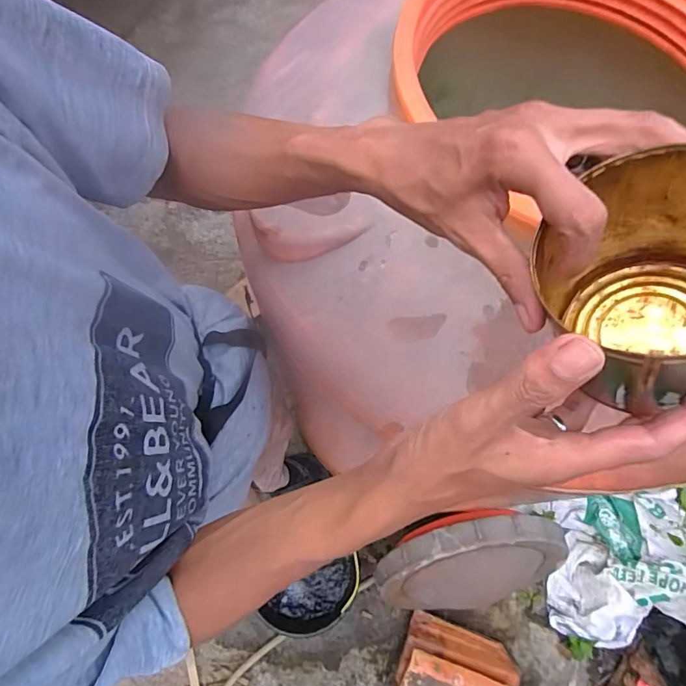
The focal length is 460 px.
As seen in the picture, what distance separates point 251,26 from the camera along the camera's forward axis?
1884 millimetres

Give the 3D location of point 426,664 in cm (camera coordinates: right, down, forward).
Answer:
(20.7, 79.7, 111.2)

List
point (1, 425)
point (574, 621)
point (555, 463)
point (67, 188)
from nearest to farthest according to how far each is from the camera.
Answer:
point (1, 425)
point (555, 463)
point (67, 188)
point (574, 621)

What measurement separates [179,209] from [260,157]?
1.42 meters

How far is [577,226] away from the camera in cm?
20.2

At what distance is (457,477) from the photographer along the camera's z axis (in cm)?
22.6

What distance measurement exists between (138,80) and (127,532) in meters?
0.29

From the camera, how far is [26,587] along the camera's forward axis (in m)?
0.21

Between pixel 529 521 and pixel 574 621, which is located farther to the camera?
pixel 574 621

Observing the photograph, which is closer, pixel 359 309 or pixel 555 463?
pixel 555 463

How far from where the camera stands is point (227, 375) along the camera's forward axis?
0.51 metres

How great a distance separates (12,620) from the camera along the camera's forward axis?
0.21 meters

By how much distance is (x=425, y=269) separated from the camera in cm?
45.3

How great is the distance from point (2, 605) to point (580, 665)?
4.857 feet

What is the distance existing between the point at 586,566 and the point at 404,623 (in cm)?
53.0

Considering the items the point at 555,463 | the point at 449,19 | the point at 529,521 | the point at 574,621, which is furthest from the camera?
the point at 574,621

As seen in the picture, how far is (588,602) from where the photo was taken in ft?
4.00

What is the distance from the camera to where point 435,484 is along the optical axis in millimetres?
226

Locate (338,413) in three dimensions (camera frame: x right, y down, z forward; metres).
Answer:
(-0.005, 0.079, 0.507)

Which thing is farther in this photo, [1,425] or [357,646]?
[357,646]

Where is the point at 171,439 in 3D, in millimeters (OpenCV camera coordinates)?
(-120, 68, 319)

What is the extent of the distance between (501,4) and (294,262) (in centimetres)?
43.2

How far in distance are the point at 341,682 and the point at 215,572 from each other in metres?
1.17
